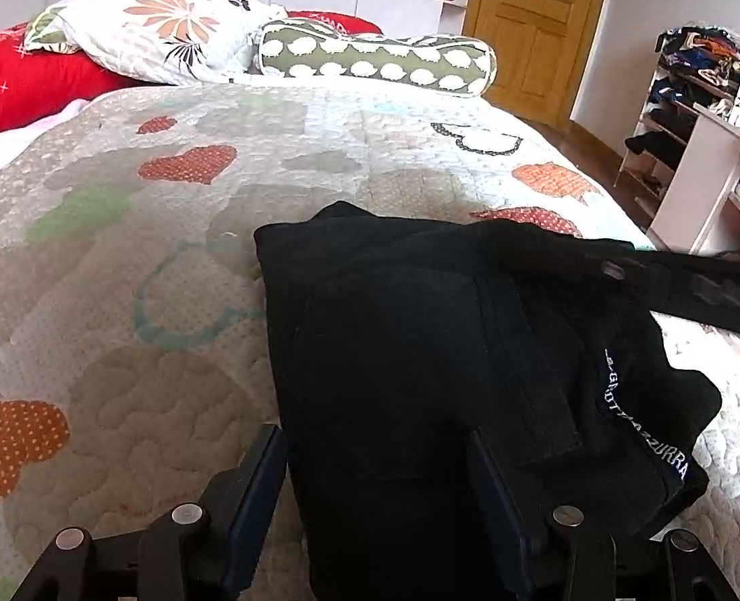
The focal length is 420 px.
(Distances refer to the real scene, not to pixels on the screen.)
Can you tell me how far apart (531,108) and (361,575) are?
323.8cm

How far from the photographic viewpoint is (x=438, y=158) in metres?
0.388

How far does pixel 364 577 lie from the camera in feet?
0.326

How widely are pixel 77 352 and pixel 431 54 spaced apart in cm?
67.0

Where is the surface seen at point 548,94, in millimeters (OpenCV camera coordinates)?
(1310, -1564, 2624)

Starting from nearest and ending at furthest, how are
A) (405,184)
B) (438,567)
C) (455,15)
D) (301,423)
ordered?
(438,567) < (301,423) < (405,184) < (455,15)

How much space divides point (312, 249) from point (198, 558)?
0.156 m

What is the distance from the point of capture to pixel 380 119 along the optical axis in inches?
18.01

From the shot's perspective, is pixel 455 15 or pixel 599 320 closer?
pixel 599 320

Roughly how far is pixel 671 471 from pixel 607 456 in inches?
1.18

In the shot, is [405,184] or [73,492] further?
[405,184]

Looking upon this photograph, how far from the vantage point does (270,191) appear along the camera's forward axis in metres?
0.305

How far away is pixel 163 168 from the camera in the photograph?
0.331 m

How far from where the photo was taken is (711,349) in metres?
0.236

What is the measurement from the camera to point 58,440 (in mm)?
132

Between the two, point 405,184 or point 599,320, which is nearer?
point 599,320

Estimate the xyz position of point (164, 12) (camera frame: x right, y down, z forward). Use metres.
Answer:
(-0.352, -0.509, 0.528)

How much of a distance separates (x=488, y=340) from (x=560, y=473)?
57 mm

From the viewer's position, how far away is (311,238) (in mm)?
209

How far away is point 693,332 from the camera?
24.6 centimetres

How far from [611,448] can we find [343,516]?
99 mm

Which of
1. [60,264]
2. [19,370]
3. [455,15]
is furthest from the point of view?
[455,15]

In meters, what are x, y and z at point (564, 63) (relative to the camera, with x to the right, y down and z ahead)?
(1.401, -1.778, 2.455)
